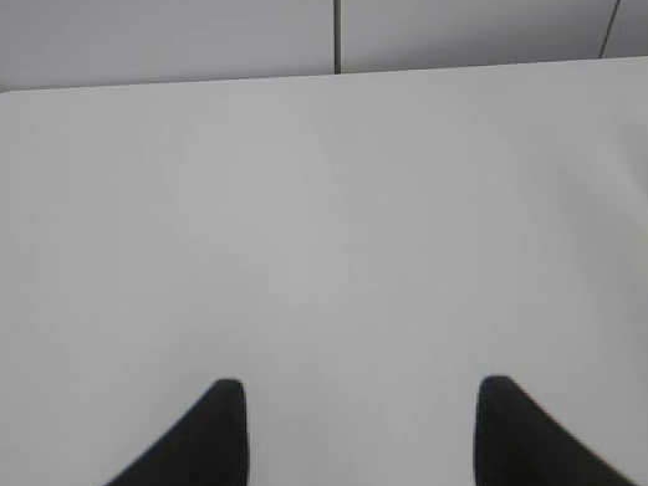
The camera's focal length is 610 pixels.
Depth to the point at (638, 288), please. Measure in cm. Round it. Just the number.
47
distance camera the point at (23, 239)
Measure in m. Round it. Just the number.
0.52
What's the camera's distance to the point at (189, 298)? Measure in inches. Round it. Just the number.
18
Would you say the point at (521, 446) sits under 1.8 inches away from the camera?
No.
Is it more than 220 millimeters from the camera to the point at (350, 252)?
Yes.
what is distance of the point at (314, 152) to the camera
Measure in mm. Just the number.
596
